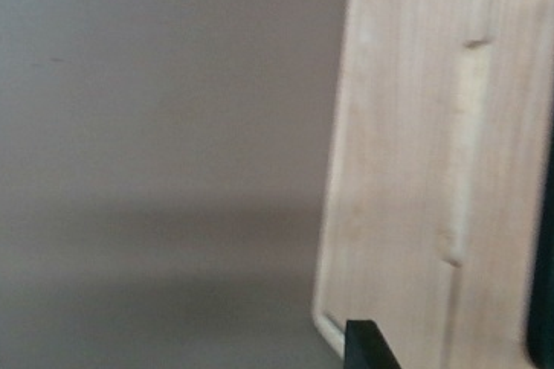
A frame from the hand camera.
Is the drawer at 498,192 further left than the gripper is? No
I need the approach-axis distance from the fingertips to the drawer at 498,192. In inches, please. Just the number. 4.9
